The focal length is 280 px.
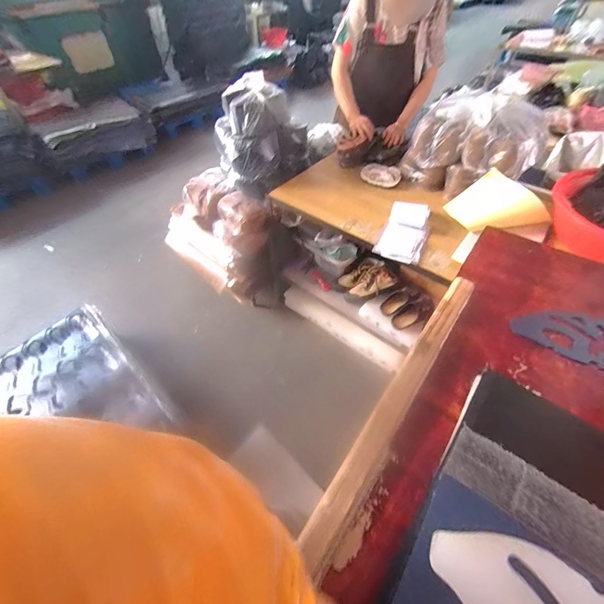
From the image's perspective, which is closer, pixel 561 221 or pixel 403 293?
pixel 561 221

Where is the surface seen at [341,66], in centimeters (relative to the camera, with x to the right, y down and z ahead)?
(16.9, -101.0, 122.3)

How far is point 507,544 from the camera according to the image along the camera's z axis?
0.279 metres

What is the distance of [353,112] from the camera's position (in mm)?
1300

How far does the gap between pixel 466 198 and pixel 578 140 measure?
68.06 inches

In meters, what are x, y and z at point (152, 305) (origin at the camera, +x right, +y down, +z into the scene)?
(-1.025, 0.023, 1.956)

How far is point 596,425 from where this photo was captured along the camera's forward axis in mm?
393

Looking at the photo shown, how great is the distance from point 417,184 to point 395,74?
52.3 cm

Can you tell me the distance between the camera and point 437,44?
1.181m

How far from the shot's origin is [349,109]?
1286mm

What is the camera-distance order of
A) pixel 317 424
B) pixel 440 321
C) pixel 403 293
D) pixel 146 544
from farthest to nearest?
pixel 317 424
pixel 403 293
pixel 440 321
pixel 146 544

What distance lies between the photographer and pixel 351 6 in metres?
1.113

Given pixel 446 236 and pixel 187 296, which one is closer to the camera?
pixel 446 236

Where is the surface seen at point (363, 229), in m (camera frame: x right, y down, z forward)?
(0.222, -0.263, 1.028)

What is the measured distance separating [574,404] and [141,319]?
7.080 feet

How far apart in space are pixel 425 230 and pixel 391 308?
0.419 meters

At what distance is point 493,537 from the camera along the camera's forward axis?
0.926 ft

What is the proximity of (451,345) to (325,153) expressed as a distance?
4.041 ft

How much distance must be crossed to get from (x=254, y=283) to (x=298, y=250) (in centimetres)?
32.7

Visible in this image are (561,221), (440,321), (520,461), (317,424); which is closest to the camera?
(520,461)

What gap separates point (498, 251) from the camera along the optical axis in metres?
0.601

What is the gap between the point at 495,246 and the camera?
0.610m

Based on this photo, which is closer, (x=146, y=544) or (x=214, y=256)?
(x=146, y=544)
